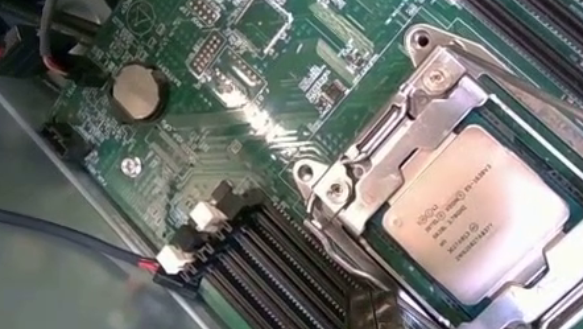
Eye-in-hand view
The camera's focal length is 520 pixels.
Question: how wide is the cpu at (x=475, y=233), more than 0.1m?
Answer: no

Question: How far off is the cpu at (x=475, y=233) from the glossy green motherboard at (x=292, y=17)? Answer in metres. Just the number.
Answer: 0.090

